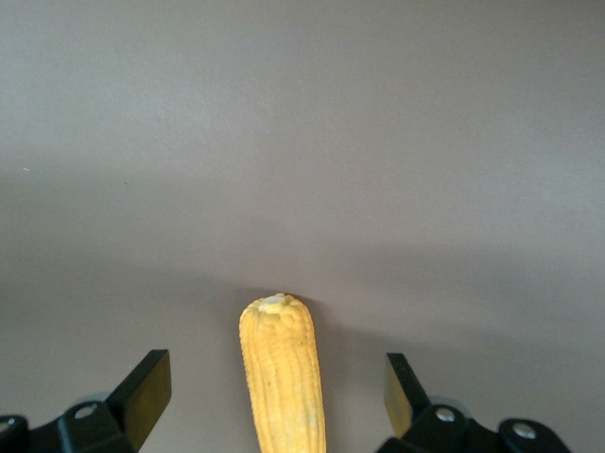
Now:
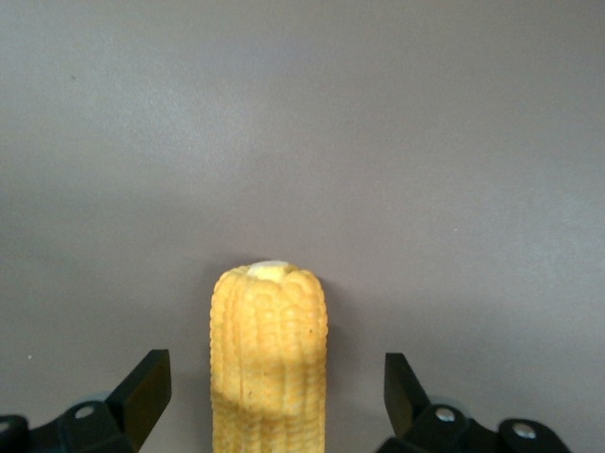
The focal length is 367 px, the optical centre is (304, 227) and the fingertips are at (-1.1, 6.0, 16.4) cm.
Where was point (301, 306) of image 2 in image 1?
[293, 328]
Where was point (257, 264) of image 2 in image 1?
[264, 301]
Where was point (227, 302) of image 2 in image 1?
[248, 329]
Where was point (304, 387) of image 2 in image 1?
[304, 394]
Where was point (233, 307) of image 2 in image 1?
[252, 333]
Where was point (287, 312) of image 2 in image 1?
[286, 333]
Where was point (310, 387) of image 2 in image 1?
[308, 394]
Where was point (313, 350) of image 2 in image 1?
[306, 362]
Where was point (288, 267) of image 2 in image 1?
[284, 301]
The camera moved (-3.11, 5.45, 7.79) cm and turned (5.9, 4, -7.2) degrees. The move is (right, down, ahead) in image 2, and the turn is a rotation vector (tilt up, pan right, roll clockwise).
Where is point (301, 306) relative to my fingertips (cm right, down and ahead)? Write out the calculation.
Match in image 1: (293, 328)
Lens distortion: small
With the camera's turn undone = (293, 328) rotated by (-5.9, -4, 7.2) degrees = (251, 367)
Parallax in y = 367 − 306 = 61 px
Pixels from centre = 367 − 227 = 140 px
Depth = (focal length × move down − pixels from centre × move ahead) ÷ parallax = (367 × 5.45 − 140 × 7.79) ÷ 61 = (2000.15 − 1090.6) ÷ 61 = 909.55 ÷ 61 = 14.9 cm
Right of the camera = (x − centre x) × depth ÷ focal length = (301 − 304) × 14.9 ÷ 367 = -0.1 cm
Down from the camera = (y − centre y) × depth ÷ focal length = (306 − 227) × 14.9 ÷ 367 = 3.2 cm
From the fingertips = (right, down, depth) − fingertips = (-0.1, 3.2, 14.9) − (-1.1, 6.0, 16.4) = (1.0, -2.8, -1.5) cm
Between the fingers? no
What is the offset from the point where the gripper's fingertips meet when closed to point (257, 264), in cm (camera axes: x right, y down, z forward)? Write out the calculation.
Match in image 1: (264, 301)
Lens distortion: small
With the camera's turn undone = (264, 301) rotated by (-5.9, -4, 7.2) degrees = (225, 335)
Parallax in y = 335 − 264 = 71 px
Pixels from centre = 335 − 227 = 108 px
Depth = (focal length × move down − pixels from centre × move ahead) ÷ parallax = (367 × 5.45 − 108 × 7.79) ÷ 71 = (2000.15 − 841.32) ÷ 71 = 1158.83 ÷ 71 = 16.3 cm
Right of the camera = (x − centre x) × depth ÷ focal length = (257 − 304) × 16.3 ÷ 367 = -2.1 cm
Down from the camera = (y − centre y) × depth ÷ focal length = (264 − 227) × 16.3 ÷ 367 = 1.6 cm
From the fingertips = (right, down, depth) − fingertips = (-2.1, 1.6, 16.3) − (-1.1, 6.0, 16.4) = (-1.0, -4.4, -0.1) cm
Between the fingers? no
